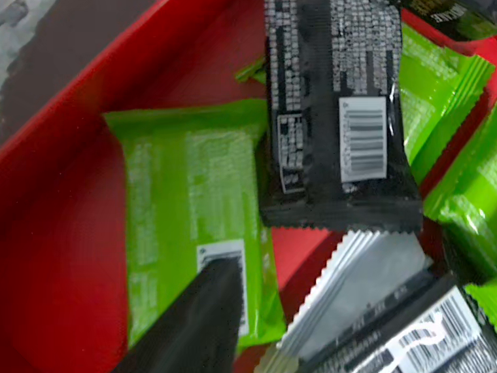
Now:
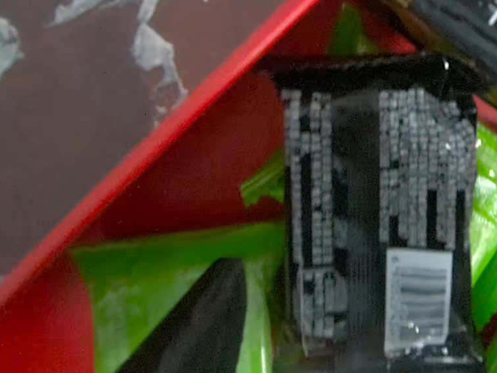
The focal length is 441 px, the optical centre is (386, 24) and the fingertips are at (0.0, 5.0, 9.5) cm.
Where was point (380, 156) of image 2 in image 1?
[331, 26]
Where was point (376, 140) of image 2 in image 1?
[328, 14]
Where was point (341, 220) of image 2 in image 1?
[305, 78]
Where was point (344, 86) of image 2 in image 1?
out of view
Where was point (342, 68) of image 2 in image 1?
out of view
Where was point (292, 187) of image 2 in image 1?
[271, 52]
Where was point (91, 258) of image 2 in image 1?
[122, 124]
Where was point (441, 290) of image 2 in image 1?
[380, 127]
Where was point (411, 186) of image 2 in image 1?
[354, 49]
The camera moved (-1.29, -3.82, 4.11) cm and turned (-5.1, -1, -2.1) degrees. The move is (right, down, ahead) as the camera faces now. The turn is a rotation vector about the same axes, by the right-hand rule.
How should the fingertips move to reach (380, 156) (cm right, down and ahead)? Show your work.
Match in image 1: (331, 26)
Lens distortion: small
With the camera's turn undone = (331, 26) rotated by (5.1, 1, 2.1) degrees = (339, -15)
Disparity in y = -15 - 156 = -171 px
Pixels from centre = -15 - 24 = -39 px
Depth = (focal length * move down - pixels from centre * move ahead) / disparity = (441 * (-3.82) - (-39) * 4.11) / (-171) = (-1684.62 - (-160.29)) / (-171) = -1524.33 / (-171) = 8.9 cm
Right of the camera: about -0.1 cm
Down from the camera: about 2.5 cm
Offset = (right, down, depth) - fingertips = (-0.1, 2.5, 8.9) - (0.0, 5.0, 9.5) = (-0.1, -2.5, -0.6) cm
If I closed now, would that point be between the fingertips? no
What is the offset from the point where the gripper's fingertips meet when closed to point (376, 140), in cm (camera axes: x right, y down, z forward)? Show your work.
Match in image 1: (328, 14)
Lens distortion: small
With the camera's turn undone = (328, 14) rotated by (5.1, 1, 2.1) degrees = (337, -27)
Disparity in y = -27 - 140 = -167 px
Pixels from centre = -27 - 24 = -51 px
Depth = (focal length * move down - pixels from centre * move ahead) / disparity = (441 * (-3.82) - (-51) * 4.11) / (-167) = (-1684.62 - (-209.61)) / (-167) = -1475.01 / (-167) = 8.8 cm
Right of the camera = (x - centre x) * depth / focal length = (376 - 386) * 8.8 / 441 = -0.2 cm
Down from the camera = (y - centre y) * depth / focal length = (140 - 24) * 8.8 / 441 = 2.3 cm
Offset = (right, down, depth) - fingertips = (-0.2, 2.3, 8.8) - (0.0, 5.0, 9.5) = (-0.2, -2.7, -0.7) cm
If I closed now, would that point be between the fingertips? no
